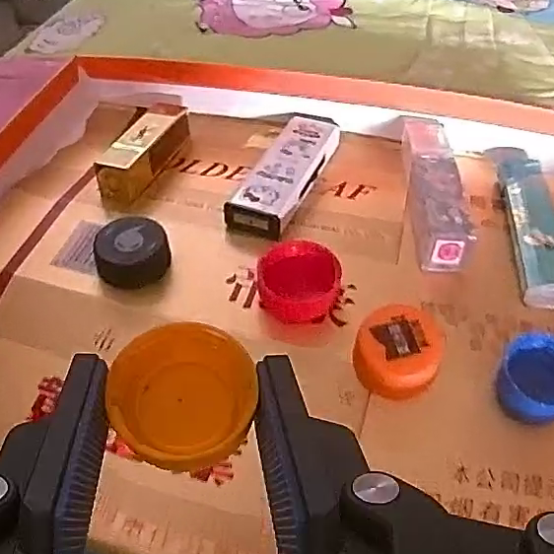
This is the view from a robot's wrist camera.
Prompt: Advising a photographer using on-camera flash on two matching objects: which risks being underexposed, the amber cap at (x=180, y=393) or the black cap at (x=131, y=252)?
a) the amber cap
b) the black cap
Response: b

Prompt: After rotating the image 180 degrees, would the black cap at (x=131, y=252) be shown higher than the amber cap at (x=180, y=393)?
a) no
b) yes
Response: a

